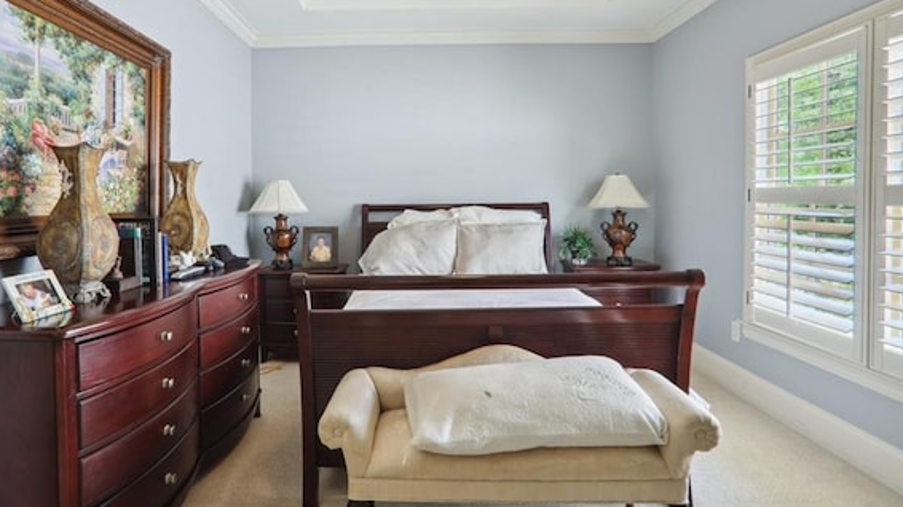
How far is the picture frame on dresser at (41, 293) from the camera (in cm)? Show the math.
Edges: (11, 305), (61, 285)
Real size ≈ 17.5 cm
Size in the image = sqrt((61 - 11)^2 + (305 - 285)^2) = 54 px
Focal length ≈ 450 px
Depth = focal length * real size / size in the image = 450 * 17.5 / 54 = 145.8 cm
